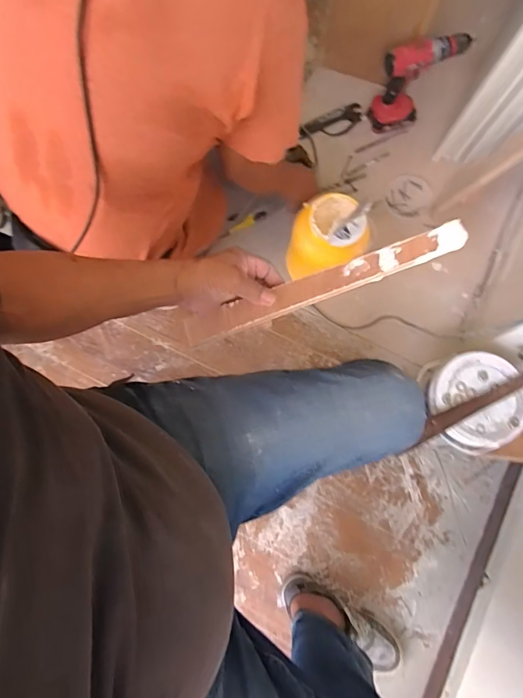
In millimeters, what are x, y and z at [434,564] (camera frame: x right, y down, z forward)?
(368, 460, 935)

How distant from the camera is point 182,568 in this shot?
0.32 metres

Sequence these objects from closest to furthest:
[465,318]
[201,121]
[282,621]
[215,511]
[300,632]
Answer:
[215,511] → [201,121] → [300,632] → [282,621] → [465,318]

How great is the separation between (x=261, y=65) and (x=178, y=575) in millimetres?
557

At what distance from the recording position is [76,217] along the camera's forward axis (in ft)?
2.07

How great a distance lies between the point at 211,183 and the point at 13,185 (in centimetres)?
31.6

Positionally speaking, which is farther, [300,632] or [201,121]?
[300,632]

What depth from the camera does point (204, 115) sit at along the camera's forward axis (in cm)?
54.8

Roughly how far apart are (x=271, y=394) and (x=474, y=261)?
0.80m

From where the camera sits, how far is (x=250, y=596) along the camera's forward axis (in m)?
0.93

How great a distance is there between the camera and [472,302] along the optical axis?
106.6 centimetres

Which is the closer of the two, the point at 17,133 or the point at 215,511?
the point at 215,511

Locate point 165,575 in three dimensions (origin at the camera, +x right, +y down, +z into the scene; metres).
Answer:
(-0.068, 0.160, 0.309)

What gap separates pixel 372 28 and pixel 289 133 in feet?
2.10

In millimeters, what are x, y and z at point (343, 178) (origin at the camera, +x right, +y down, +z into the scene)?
(212, -438, 1128)

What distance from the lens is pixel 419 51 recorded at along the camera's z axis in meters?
0.97

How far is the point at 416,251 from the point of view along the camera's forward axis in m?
0.52

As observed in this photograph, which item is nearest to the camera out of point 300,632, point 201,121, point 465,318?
point 201,121

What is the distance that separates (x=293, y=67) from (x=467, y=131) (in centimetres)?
65.8

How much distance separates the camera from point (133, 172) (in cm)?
57.8

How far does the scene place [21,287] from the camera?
459 mm

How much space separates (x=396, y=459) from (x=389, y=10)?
1.03 meters

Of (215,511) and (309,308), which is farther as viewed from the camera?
(309,308)
